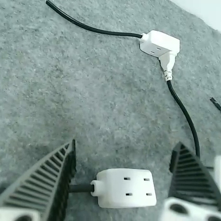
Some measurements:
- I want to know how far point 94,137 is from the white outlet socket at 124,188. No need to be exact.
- My estimate is 5 centimetres.
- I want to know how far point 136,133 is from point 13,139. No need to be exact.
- My estimate is 12 centimetres.
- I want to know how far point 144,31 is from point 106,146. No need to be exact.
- My estimate is 20 centimetres.
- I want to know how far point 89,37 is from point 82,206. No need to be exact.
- My estimate is 18 centimetres.
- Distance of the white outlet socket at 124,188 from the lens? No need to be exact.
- It's 17 centimetres away.
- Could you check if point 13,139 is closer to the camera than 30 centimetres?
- yes
